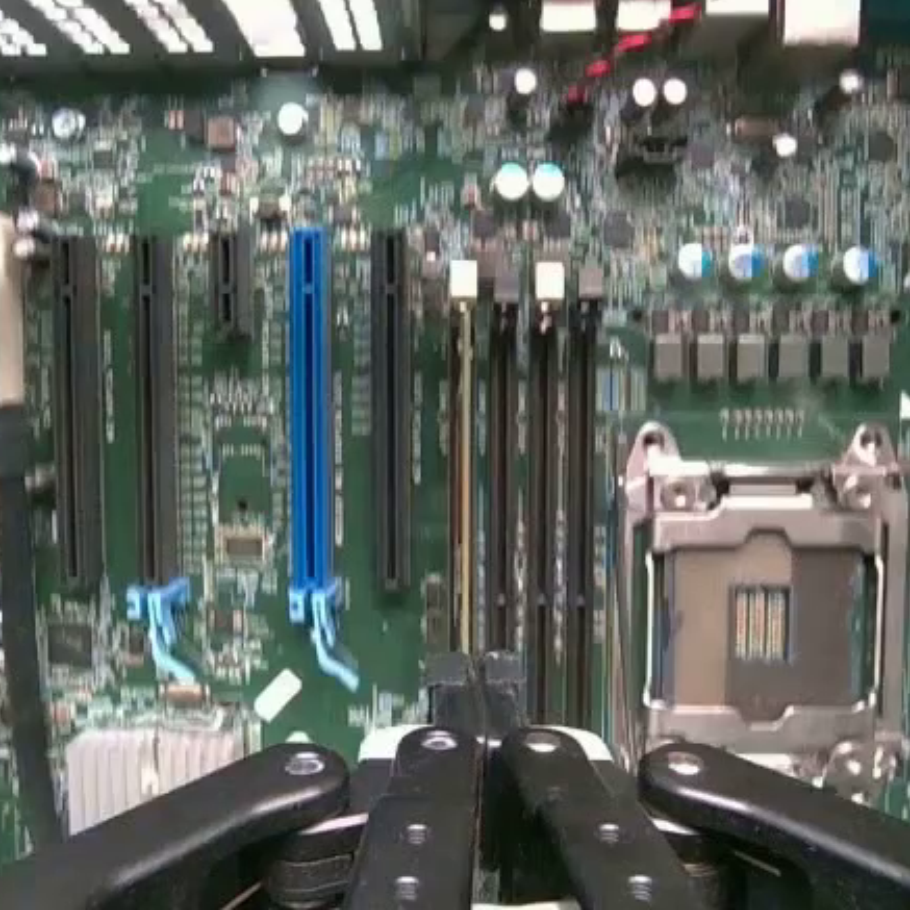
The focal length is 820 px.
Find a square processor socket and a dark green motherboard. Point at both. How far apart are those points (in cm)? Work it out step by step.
Square processor socket: pixel (767, 609), depth ≈ 21.1 cm
Dark green motherboard: pixel (250, 434), depth ≈ 21.5 cm
Difference across the image ≈ 14.1 cm
Depth difference = 21.5 − 21.1 = 0.4 cm
Distance = √(difference across the image² + depth difference²) = √(14.1² + 0.4²) = 14.1 cm
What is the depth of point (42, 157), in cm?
21.2
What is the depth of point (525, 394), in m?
0.21
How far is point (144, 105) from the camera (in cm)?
21.1
